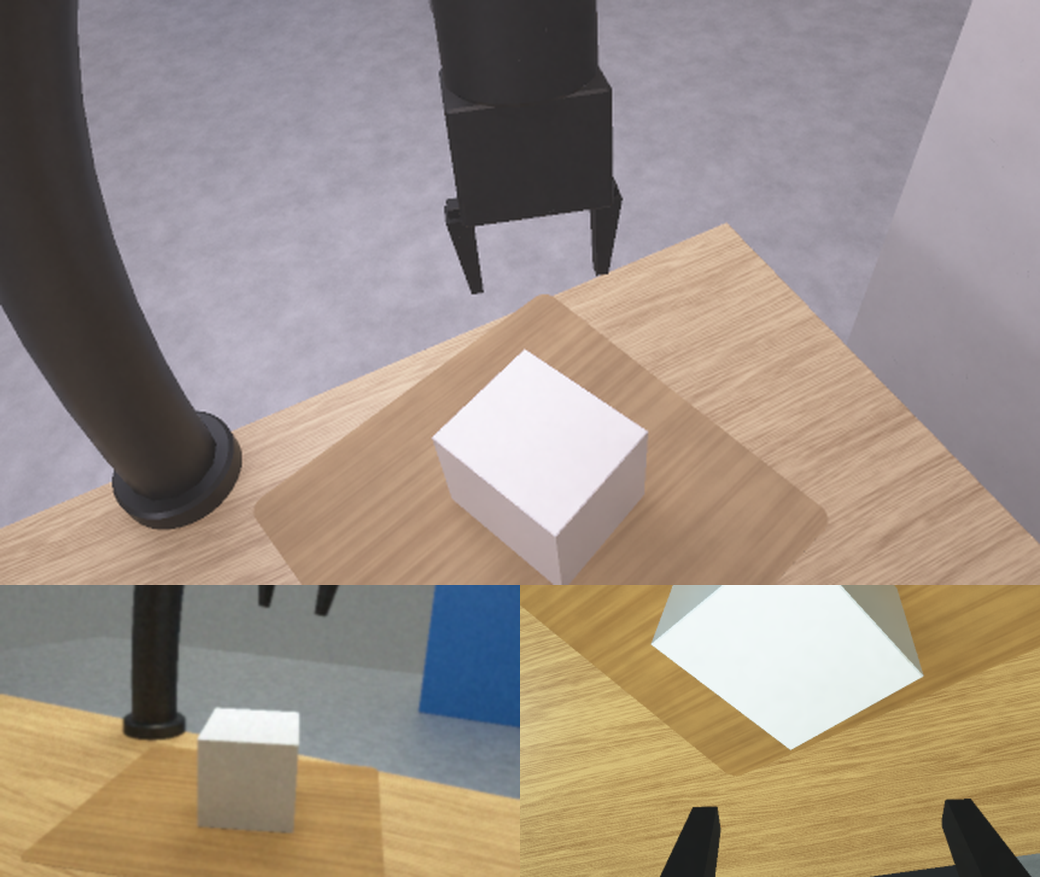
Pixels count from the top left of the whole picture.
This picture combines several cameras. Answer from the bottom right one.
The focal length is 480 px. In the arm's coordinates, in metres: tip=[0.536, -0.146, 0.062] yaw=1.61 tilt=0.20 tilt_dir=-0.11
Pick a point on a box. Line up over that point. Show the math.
Box: pixel (788, 615)
Going straight down, the gripper lands at: (817, 604)
Offset right in the image ≈ -0.013 m
Offset up in the image ≈ -0.005 m
Image right, in the arm's axes = (cos(yaw), sin(yaw)) = (cos(1.61), sin(1.61)) = (-0.039, 0.999)
Image up, in the arm's axes = (-sin(yaw), cos(yaw)) = (-0.999, -0.039)
Move = offset right × image right + offset up × image up = -0.013 × (-0.039, 0.999) + (-0.005) × (-0.999, -0.039) = (0.006, -0.013) m
Target = tip + move = (0.536, -0.146) + (0.006, -0.013) = (0.542, -0.159) m
Length of the move = √(0.006² + (-0.013)²) = 0.014 m
Lined up already (within 0.02 m)? 0.014 < 0.02, so yes
